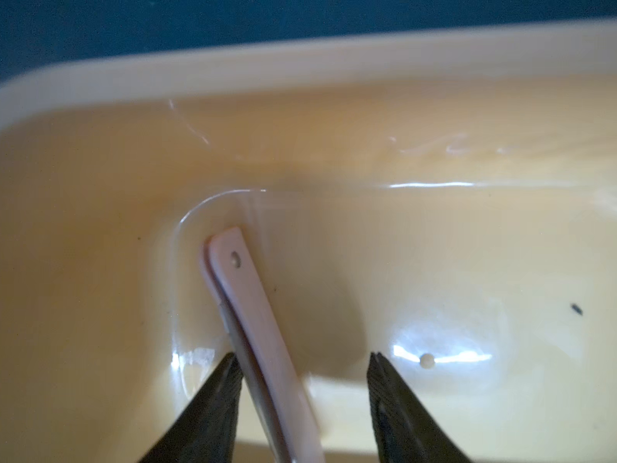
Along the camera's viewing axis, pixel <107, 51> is 10 centimeters out.
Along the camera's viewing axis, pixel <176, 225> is 10 centimeters out.
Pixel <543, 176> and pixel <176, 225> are 13 centimeters apart.
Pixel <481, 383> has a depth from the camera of 10 centimeters.
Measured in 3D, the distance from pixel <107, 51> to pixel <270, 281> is 10 centimeters.
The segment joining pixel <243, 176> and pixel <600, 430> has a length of 16 centimeters.
